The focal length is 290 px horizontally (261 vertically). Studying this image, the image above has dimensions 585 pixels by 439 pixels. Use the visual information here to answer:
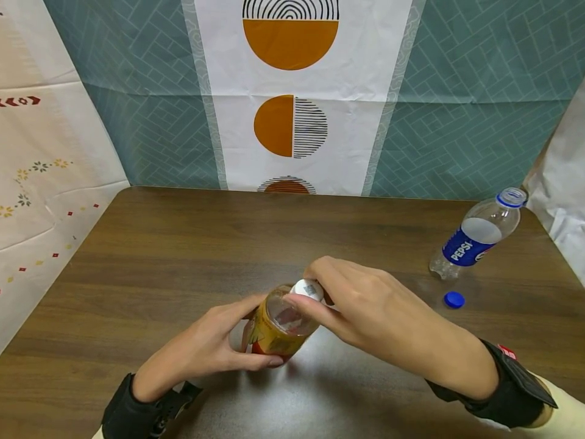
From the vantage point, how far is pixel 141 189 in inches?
29.12

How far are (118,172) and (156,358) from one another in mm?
592

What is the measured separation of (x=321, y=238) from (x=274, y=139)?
0.258 meters

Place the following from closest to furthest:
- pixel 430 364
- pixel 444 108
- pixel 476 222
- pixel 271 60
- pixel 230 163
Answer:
pixel 430 364, pixel 476 222, pixel 271 60, pixel 444 108, pixel 230 163

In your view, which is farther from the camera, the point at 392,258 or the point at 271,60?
the point at 392,258

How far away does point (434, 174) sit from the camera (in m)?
0.653

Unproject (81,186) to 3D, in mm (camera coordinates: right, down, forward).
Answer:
(-513, -90, 683)

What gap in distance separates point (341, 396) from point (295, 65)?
1.954ft

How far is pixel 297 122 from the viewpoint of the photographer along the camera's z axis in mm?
588

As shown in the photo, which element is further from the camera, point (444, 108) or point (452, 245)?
point (444, 108)

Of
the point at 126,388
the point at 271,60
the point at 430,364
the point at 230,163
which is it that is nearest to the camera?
the point at 430,364

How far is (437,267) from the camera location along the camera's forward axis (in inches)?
22.16

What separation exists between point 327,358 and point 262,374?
105 millimetres

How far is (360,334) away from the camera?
9.02 inches

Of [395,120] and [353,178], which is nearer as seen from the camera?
[395,120]

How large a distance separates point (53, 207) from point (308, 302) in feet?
2.468

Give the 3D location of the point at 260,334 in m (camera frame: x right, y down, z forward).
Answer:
(-0.036, 0.141, 0.316)

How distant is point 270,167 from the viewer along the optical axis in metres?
0.669

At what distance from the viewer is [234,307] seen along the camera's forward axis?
33.7 cm

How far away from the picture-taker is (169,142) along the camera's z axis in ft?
2.057

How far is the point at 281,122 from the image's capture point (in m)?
0.588

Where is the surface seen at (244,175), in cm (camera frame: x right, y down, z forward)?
(-11.7, -11.9, 69.1)

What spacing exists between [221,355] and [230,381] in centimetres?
15.9
